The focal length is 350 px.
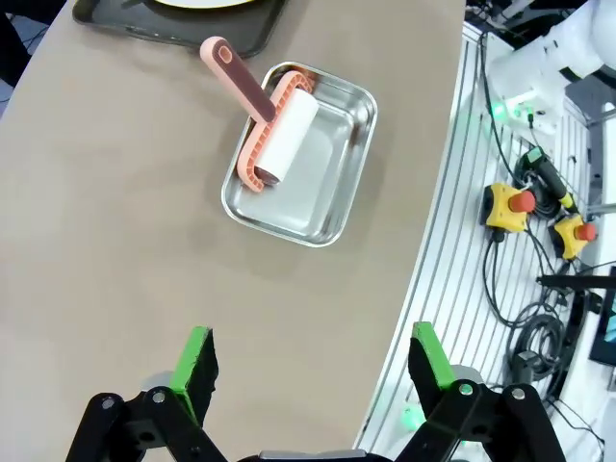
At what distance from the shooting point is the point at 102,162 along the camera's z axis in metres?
0.354

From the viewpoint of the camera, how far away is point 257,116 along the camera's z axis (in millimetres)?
321

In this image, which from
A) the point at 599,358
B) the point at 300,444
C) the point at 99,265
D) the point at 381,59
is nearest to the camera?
the point at 99,265

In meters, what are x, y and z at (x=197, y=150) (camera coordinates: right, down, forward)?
(-0.124, -0.097, 0.376)

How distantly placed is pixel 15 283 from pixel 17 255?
3.5 cm

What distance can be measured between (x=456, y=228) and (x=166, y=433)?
0.611 metres

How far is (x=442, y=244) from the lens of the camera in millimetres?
595

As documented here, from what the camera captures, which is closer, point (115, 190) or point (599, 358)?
point (115, 190)

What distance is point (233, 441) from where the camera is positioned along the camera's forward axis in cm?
36.9

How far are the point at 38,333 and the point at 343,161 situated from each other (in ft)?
1.418

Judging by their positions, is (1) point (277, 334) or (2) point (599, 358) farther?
(2) point (599, 358)

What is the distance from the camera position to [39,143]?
1.101 ft

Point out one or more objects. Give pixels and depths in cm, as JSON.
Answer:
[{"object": "steel pan", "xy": [327, 192], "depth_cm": 40.1}]

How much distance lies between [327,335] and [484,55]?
2.227 feet

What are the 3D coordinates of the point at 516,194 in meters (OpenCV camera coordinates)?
(0.371, -0.074, 0.541)

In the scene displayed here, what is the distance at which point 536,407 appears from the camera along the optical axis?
0.269 feet

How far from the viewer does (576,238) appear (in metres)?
0.600

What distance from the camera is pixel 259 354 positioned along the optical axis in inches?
14.98
